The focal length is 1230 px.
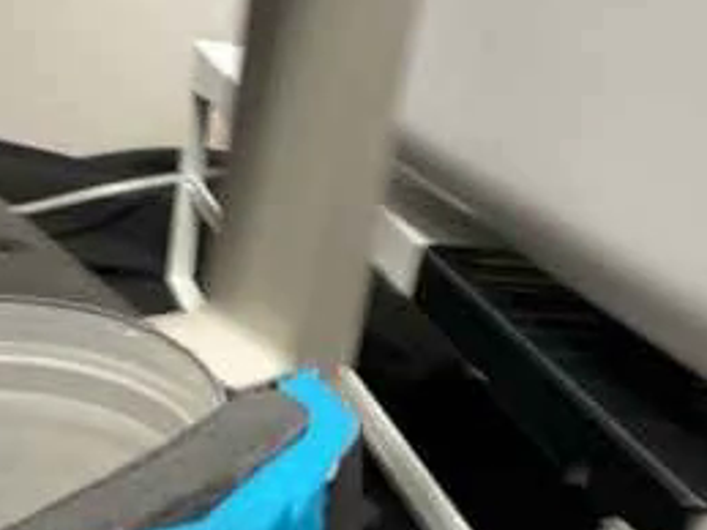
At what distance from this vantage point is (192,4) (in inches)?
35.55

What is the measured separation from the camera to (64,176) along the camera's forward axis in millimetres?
850

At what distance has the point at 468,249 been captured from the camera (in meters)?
0.453

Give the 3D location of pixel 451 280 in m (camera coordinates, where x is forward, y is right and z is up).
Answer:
(0.429, 0.034, -0.005)

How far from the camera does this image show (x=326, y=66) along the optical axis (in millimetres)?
291

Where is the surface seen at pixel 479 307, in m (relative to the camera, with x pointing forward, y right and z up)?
(0.412, 0.042, -0.014)

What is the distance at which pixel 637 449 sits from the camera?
0.330m

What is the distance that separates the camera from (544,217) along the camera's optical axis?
0.406 metres

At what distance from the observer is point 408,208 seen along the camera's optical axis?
0.481 m

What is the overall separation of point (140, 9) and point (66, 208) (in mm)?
174

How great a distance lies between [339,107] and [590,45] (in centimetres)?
11.7

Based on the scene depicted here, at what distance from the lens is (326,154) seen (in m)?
0.297

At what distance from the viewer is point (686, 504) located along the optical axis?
0.315 meters

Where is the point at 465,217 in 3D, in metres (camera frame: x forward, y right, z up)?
(0.476, 0.043, 0.018)
